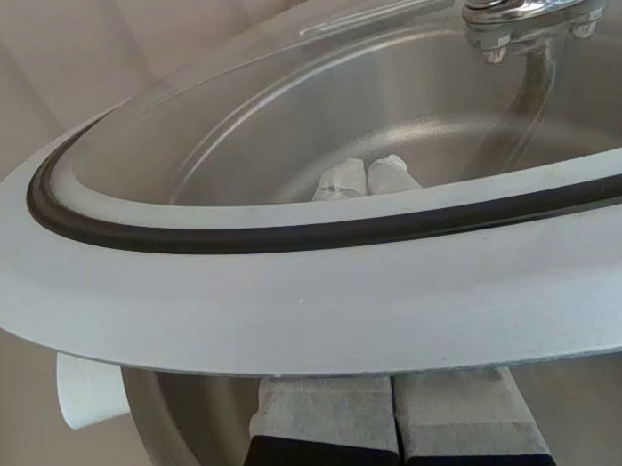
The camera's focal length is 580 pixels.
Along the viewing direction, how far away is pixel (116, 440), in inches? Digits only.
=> 13.7
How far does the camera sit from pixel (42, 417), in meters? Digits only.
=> 0.368
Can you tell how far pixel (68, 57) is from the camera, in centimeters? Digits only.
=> 39.9
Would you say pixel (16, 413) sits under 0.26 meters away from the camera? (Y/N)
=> N
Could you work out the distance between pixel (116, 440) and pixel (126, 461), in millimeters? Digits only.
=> 16
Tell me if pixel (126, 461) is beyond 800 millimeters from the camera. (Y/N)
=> N
